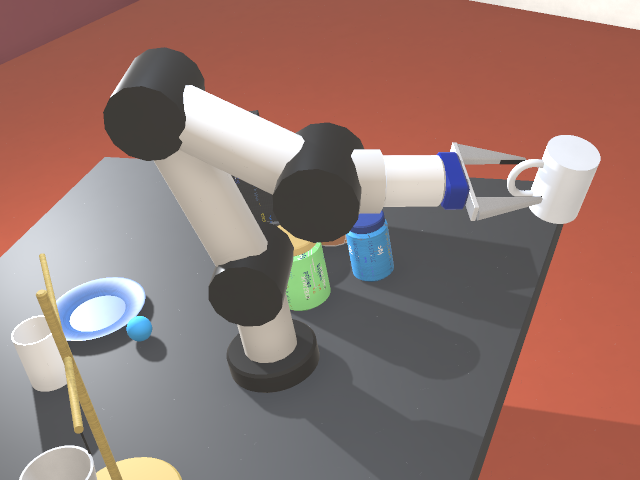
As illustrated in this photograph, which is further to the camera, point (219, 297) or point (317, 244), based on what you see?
point (317, 244)

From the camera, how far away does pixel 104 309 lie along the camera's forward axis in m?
1.643

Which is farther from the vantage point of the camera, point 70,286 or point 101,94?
point 101,94

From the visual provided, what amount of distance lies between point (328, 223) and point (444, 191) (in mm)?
148

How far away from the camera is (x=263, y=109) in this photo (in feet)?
12.002

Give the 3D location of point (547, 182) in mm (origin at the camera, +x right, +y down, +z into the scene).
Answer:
(279, -71, 1218)

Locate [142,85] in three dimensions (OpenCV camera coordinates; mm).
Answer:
(-208, -181, 1163)

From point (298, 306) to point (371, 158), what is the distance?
435 mm

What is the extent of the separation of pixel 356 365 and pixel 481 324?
195mm

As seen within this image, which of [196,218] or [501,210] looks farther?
[196,218]

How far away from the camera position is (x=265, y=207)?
5.711ft

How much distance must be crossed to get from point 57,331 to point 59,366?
1.309ft

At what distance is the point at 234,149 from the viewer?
46.16 inches

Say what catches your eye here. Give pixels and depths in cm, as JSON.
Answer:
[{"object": "jar", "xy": [370, 248], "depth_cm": 154.4}]

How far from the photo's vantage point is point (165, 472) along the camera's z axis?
1297mm

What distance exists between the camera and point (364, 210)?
118.2 cm

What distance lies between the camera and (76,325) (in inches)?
63.73

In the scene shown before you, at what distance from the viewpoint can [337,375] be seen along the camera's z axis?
1418 millimetres
